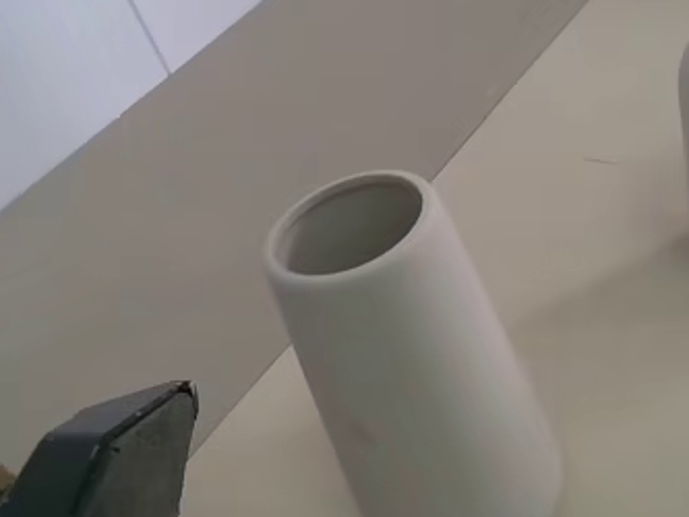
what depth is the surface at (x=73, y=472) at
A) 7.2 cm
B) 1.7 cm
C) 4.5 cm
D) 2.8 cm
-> A
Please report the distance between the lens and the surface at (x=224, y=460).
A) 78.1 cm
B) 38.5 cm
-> B
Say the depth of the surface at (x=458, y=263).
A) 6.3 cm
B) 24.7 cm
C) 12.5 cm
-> B
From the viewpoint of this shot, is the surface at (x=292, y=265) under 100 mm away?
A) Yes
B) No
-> B
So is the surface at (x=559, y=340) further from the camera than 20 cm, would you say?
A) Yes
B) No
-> A
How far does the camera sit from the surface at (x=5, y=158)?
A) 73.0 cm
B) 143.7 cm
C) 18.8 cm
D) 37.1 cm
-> A
